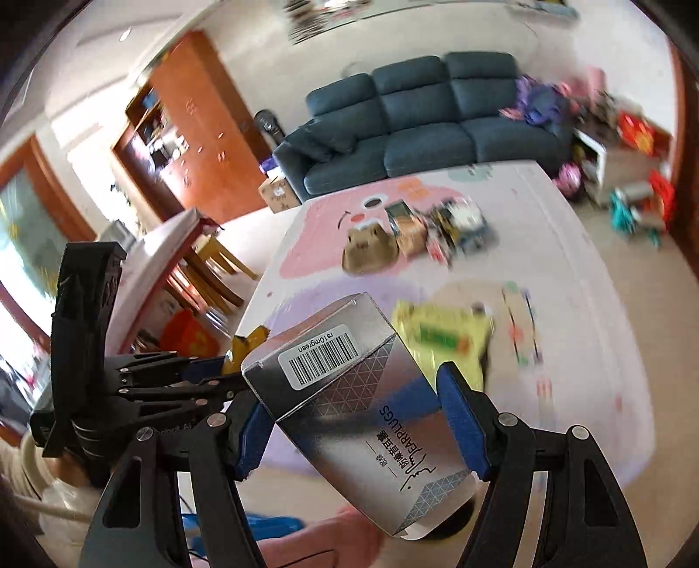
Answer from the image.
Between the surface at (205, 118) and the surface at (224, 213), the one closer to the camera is the surface at (205, 118).
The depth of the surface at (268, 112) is 2.3 m.
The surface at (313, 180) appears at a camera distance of 1.9 m.
